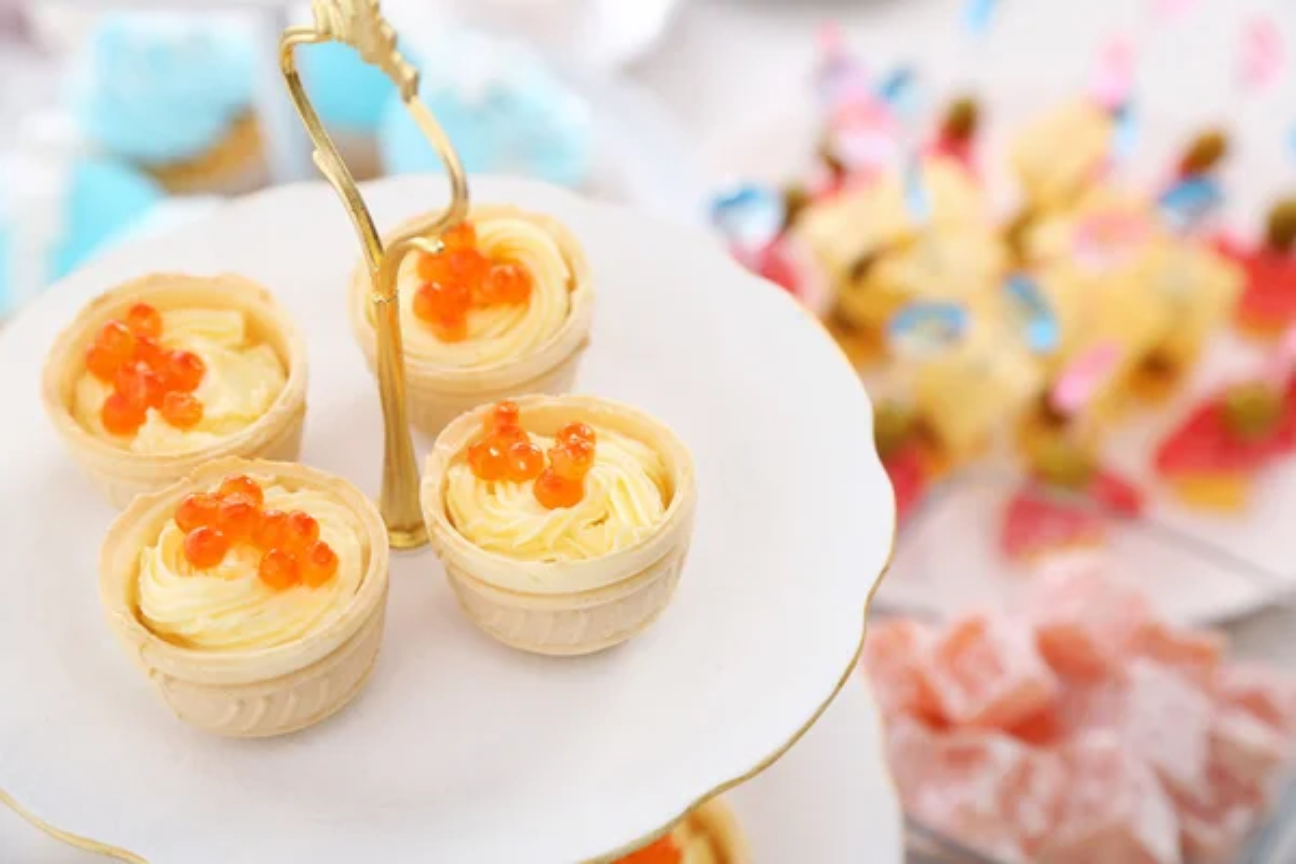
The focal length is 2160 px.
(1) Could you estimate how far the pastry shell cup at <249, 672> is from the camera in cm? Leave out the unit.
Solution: 35.6
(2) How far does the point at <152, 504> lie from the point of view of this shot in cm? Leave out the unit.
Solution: 38.0
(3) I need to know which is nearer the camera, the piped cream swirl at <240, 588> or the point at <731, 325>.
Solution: piped cream swirl at <240, 588>
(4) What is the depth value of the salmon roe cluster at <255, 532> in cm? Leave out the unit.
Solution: 36.7
